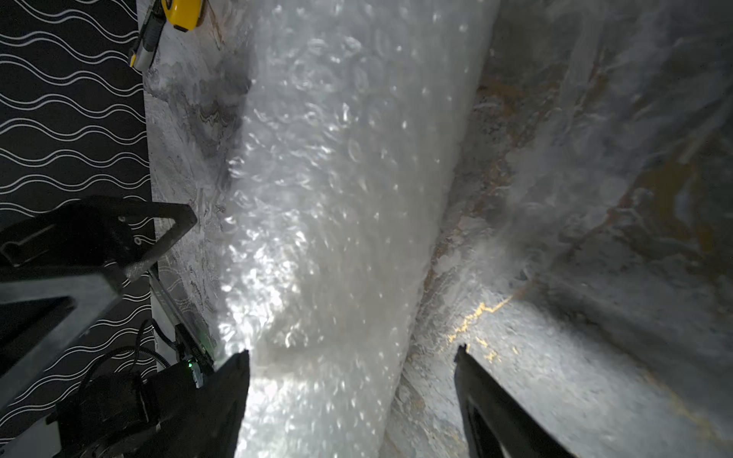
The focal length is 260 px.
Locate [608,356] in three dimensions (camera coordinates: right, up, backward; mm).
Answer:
(95, -46, -96)

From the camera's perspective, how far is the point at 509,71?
0.345 ft

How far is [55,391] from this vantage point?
532 millimetres

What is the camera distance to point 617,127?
0.088m

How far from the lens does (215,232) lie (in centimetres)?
31.4

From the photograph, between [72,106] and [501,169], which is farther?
[72,106]

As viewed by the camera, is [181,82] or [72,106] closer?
[181,82]

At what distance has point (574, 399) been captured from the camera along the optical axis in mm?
104

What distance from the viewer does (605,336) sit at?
0.096 metres

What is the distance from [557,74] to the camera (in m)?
0.096

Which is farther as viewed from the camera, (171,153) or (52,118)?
(52,118)

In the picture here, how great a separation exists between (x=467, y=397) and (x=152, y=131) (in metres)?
0.561

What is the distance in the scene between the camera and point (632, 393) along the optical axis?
0.093 m

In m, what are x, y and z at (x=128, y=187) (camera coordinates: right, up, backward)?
(-0.462, 0.070, -0.521)

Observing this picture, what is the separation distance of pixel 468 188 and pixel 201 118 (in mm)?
312

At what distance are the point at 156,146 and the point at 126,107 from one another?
13.7 centimetres

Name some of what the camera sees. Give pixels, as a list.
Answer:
- yellow tape measure (182, 13)
